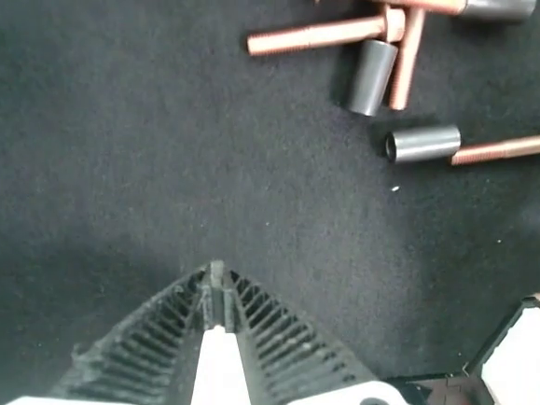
| required jaw opening for the short sleeve | 1.6 cm |
| the bolt shank observed depth | 21.4 cm |
| distance from camera to the short sleeve | 21.3 cm |
